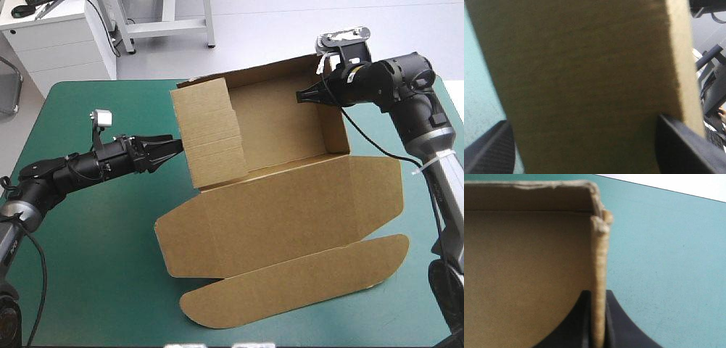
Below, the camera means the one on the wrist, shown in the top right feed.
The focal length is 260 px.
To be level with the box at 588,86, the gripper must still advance 0.9cm.
